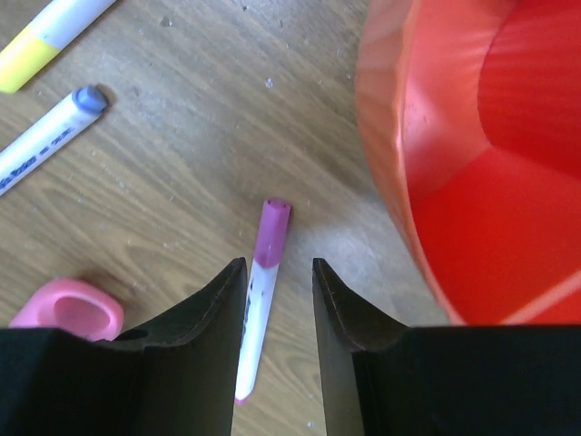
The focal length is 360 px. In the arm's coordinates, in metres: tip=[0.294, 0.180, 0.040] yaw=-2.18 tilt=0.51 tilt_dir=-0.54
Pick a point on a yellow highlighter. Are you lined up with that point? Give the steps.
Yellow highlighter: pixel (61, 22)
Where the gripper would land: (281, 248)
Offset right in the picture ≈ -0.081 m
Offset up in the picture ≈ 0.095 m
Picture right, in the arm's axes = (cos(yaw), sin(yaw)) = (cos(-2.18), sin(-2.18)) = (-0.572, -0.820)
Picture up, in the arm's axes = (-sin(yaw), cos(yaw)) = (0.820, -0.572)
Move = offset right × picture right + offset up × picture up = -0.081 × (-0.572, -0.820) + 0.095 × (0.820, -0.572) = (0.124, 0.012) m
Target = tip + move = (0.294, 0.180) + (0.124, 0.012) = (0.418, 0.192) m
Length of the move = √(0.124² + 0.012²) = 0.125 m
Lined up (within 0.02 m)? 0.125 ≥ 0.02, so no
